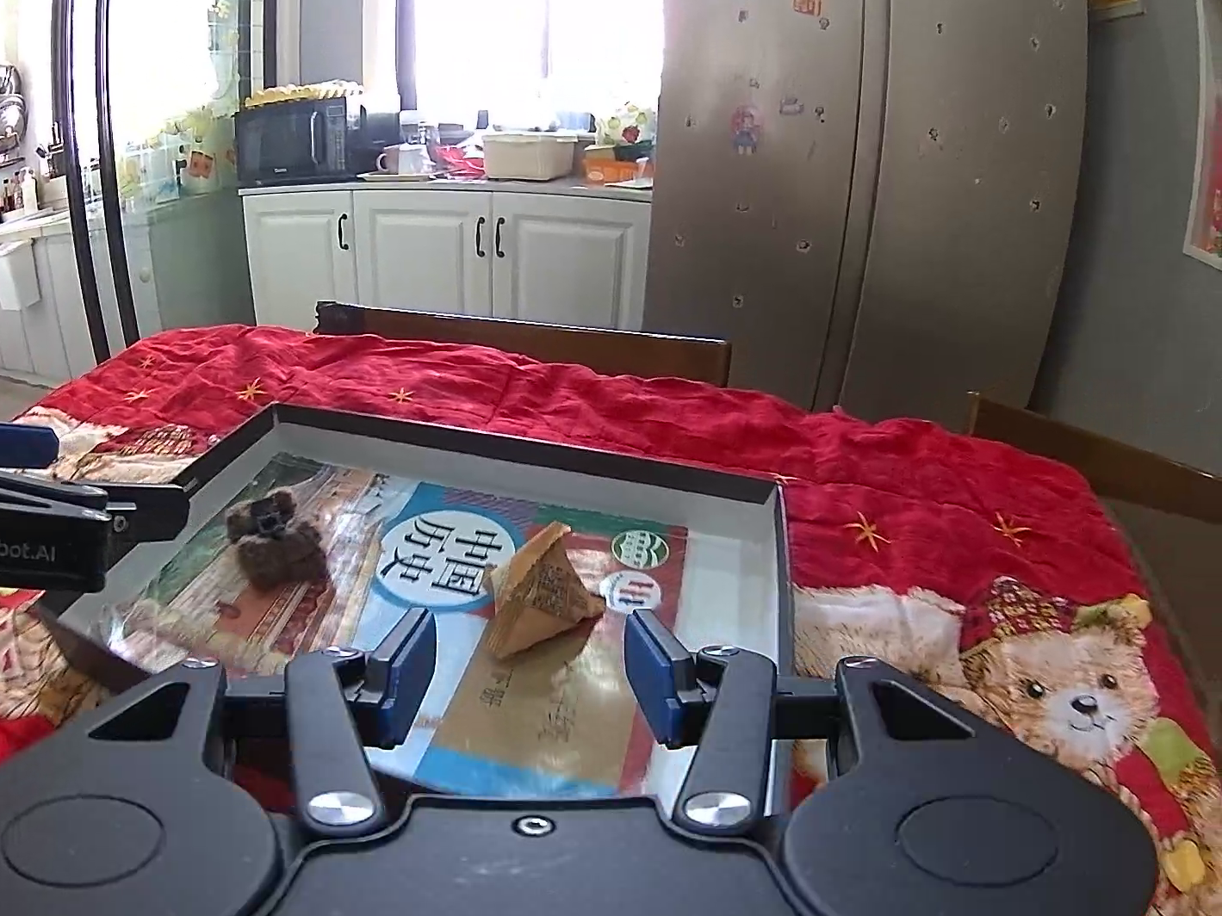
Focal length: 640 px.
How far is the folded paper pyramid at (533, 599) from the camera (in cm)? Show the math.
True span ~ 4.1 cm
Opposite edges: (512, 556), (552, 638)
Span in pixels = sqrt((552 - 512)**2 + (638 - 556)**2) = 91 px
Distance = focal length * true span / span in pixels = 640 * 4.1 / 91 = 28.8 cm
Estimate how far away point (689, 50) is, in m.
1.03
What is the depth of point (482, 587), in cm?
30.9
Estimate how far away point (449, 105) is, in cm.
198.0
